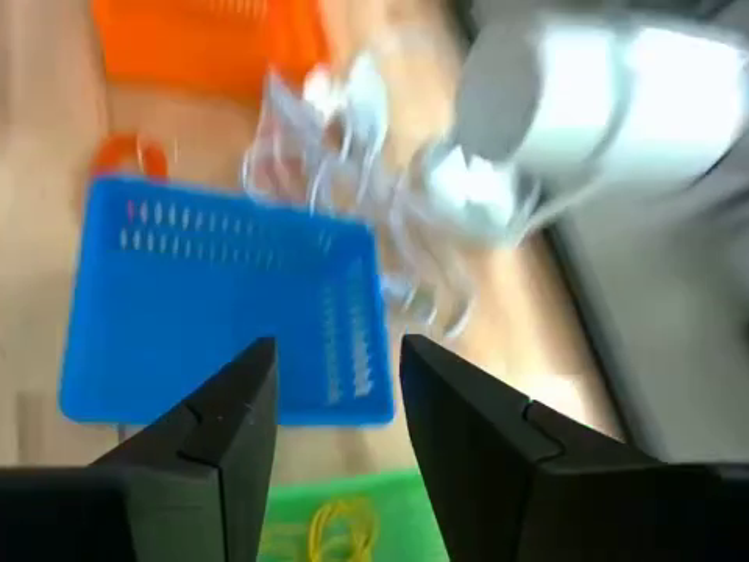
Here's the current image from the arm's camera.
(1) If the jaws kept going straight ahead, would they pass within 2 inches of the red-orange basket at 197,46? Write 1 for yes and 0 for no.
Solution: 0
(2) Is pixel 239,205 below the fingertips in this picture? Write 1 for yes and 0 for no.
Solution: 0
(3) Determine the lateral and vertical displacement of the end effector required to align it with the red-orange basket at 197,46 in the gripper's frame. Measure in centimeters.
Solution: left by 7.5, up by 8.0
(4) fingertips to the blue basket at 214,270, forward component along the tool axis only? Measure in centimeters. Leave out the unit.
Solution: 18.9
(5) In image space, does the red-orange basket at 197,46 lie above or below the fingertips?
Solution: above
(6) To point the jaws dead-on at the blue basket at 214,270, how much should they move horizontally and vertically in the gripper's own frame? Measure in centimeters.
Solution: left by 6.4, down by 4.5
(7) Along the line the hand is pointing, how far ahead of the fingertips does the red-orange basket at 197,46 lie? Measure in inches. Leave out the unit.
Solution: 9.4
